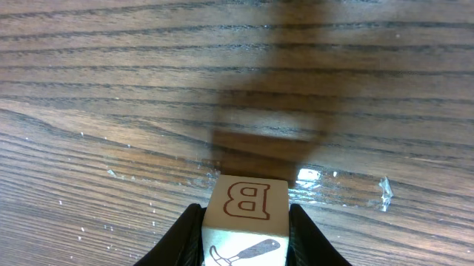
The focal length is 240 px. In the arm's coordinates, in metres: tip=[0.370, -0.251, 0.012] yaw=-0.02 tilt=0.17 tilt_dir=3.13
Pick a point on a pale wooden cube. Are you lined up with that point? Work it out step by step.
Pale wooden cube: pixel (246, 203)
Going straight down, the gripper lands at: (235, 218)
Error right in the image ~ 0.004 m
Error up in the image ~ 0.010 m
Image right, in the arm's axes = (cos(yaw), sin(yaw)) = (cos(-0.02), sin(-0.02)) = (1.000, -0.020)
Image up, in the arm's axes = (-sin(yaw), cos(yaw)) = (0.020, 1.000)
Move = error right * image right + error up * image up = 0.004 * (1.000, -0.020) + 0.010 * (0.020, 1.000) = (0.004, 0.010) m
New position = tip + move = (0.370, -0.251) + (0.004, 0.010) = (0.374, -0.241) m
Distance to move = sqrt(0.004**2 + 0.010**2) = 0.011 m
Lined up (within 0.02 m)? 0.011 < 0.02, so yes
